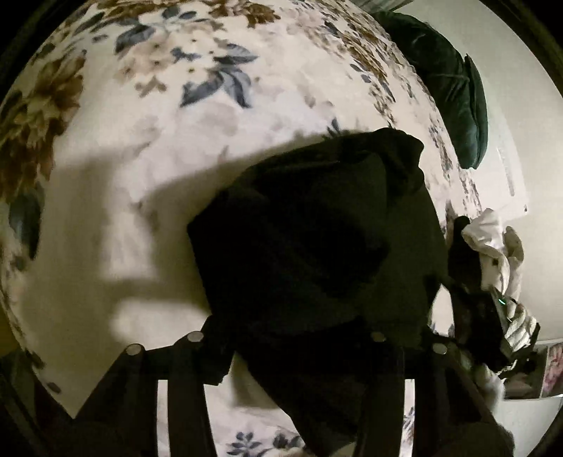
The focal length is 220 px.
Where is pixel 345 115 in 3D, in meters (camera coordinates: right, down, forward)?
(0.075, -0.154, 0.225)

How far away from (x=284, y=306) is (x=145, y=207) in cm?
10.5

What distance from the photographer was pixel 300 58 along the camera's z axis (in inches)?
7.96

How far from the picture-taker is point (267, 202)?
0.437 feet

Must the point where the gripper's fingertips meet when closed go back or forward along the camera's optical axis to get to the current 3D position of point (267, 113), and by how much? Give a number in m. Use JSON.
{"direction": "forward", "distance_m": 0.034}

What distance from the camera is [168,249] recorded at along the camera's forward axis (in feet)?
0.40

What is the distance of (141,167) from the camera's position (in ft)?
0.37

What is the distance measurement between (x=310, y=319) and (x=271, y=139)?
5.50 inches

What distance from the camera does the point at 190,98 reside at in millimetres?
129

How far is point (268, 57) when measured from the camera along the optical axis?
6.83 inches

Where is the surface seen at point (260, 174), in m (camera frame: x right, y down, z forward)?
(-0.017, -0.046, 0.146)

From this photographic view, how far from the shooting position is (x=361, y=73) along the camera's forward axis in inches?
11.10

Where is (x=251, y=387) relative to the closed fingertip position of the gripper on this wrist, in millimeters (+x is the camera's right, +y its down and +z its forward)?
(-27, 87, 15)

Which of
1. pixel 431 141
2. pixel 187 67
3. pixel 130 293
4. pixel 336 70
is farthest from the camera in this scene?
pixel 431 141

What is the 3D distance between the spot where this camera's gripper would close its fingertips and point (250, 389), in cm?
9.4

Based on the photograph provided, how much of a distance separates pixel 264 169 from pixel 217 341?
11.9 centimetres

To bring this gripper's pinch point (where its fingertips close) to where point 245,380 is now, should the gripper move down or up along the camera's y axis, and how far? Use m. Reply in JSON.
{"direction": "down", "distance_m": 0.079}

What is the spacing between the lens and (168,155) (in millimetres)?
123

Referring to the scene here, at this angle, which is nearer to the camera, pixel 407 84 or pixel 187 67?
pixel 187 67

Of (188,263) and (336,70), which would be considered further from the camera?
(336,70)

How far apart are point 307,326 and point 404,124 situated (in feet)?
1.37

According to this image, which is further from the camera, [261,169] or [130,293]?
[261,169]

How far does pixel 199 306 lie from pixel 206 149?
0.11 m

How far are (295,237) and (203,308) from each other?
77mm

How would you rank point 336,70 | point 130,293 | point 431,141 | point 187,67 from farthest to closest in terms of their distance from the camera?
point 431,141 > point 336,70 > point 187,67 > point 130,293

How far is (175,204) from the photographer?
125 mm

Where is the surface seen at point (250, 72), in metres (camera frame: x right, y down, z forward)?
(-0.033, -0.163, 0.159)
